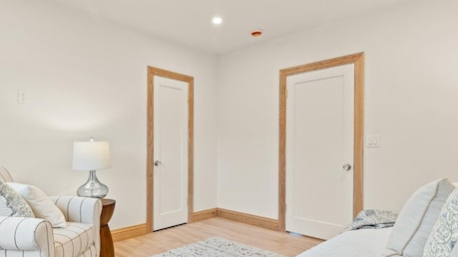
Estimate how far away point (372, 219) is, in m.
2.01
